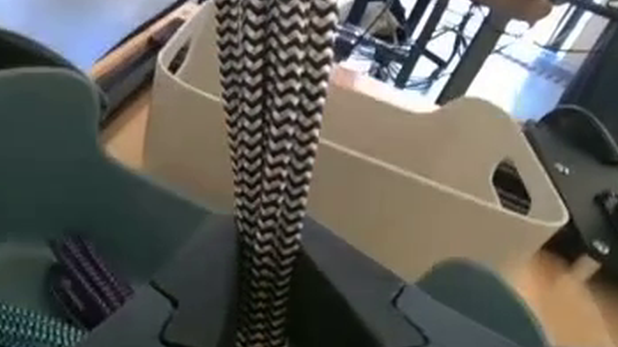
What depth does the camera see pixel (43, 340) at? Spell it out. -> eighteen centimetres
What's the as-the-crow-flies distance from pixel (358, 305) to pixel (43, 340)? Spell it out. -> fifteen centimetres
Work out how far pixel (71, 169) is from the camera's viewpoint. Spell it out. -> twenty-two centimetres
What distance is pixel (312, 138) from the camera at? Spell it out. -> nine centimetres
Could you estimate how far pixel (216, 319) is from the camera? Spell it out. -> seven centimetres
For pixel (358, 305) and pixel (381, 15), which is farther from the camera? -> pixel (381, 15)
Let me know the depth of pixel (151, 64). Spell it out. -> thirty-eight centimetres
